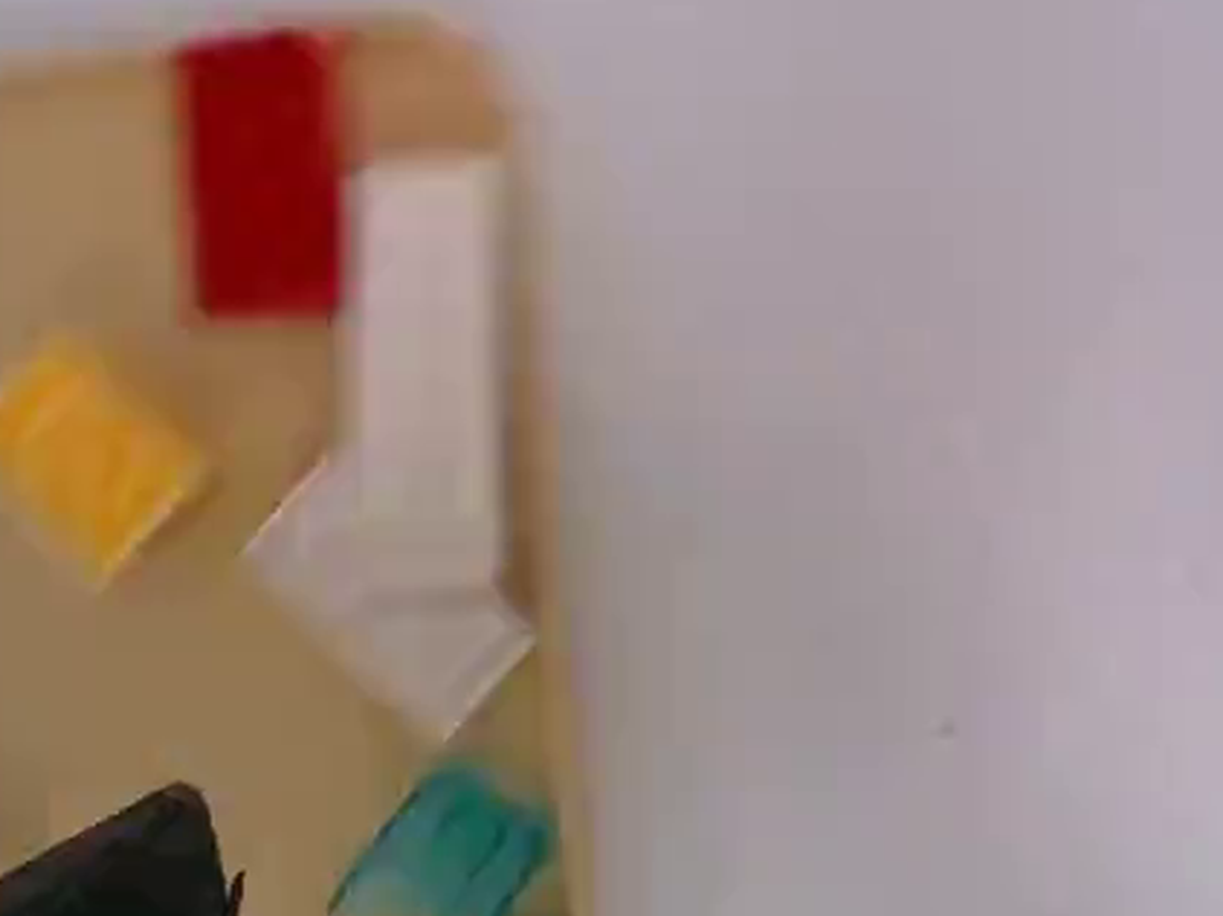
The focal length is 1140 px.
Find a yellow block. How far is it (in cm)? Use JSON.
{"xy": [88, 453], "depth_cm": 25.3}
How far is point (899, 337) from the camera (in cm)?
27.0
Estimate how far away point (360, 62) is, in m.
0.273
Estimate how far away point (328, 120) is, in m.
0.256
